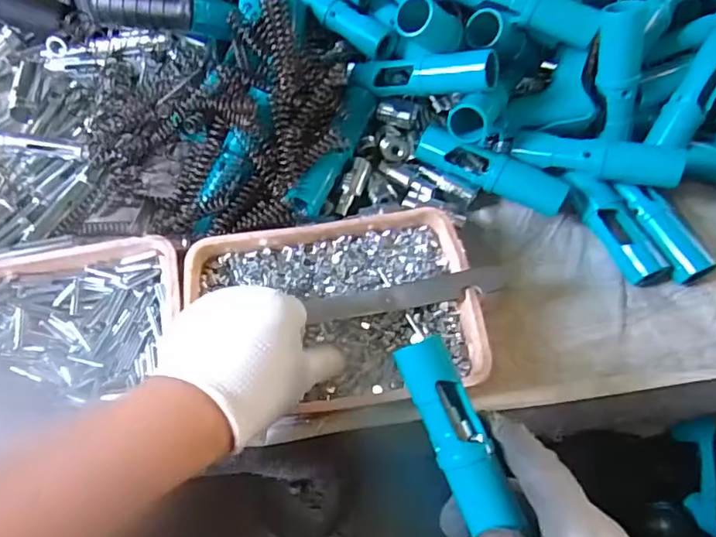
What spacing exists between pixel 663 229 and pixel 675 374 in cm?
10.9

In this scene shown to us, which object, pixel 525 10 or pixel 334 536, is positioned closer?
pixel 525 10

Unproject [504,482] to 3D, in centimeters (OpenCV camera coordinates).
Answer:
(7.7, 11.4, 29.2)

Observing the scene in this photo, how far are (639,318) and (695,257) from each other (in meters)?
0.059

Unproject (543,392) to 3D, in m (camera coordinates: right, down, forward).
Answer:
(0.133, 0.090, 0.400)

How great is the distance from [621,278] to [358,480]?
618mm

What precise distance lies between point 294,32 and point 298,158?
14.1 centimetres

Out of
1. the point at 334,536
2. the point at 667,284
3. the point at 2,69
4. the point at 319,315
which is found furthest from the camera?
the point at 334,536

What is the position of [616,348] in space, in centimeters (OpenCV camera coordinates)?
(19.0, 5.9, 41.4)

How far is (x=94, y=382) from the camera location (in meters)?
0.374

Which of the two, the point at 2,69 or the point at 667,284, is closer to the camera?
the point at 667,284

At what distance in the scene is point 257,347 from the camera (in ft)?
0.962

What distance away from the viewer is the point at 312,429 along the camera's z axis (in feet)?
1.212

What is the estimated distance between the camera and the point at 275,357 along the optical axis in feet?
0.973

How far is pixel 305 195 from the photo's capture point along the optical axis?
413 mm

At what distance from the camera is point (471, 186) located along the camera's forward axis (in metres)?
0.453

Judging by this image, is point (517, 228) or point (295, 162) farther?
point (517, 228)

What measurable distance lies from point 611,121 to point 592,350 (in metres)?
0.194

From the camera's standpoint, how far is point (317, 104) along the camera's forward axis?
41.5cm

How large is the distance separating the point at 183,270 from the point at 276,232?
0.075 metres

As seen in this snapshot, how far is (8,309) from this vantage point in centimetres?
38.0

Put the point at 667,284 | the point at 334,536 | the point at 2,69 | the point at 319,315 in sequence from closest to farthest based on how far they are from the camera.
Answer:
1. the point at 319,315
2. the point at 667,284
3. the point at 2,69
4. the point at 334,536

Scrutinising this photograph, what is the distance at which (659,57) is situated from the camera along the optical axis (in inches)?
19.56
